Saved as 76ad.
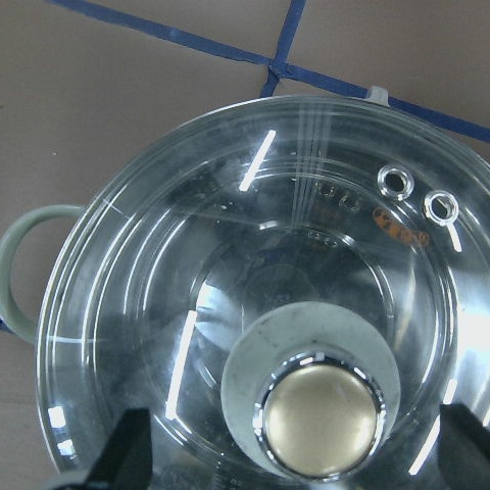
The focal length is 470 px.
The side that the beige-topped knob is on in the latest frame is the right.
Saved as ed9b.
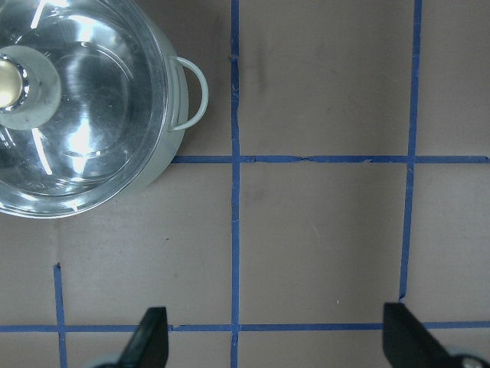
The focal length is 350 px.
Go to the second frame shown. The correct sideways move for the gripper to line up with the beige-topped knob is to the left.
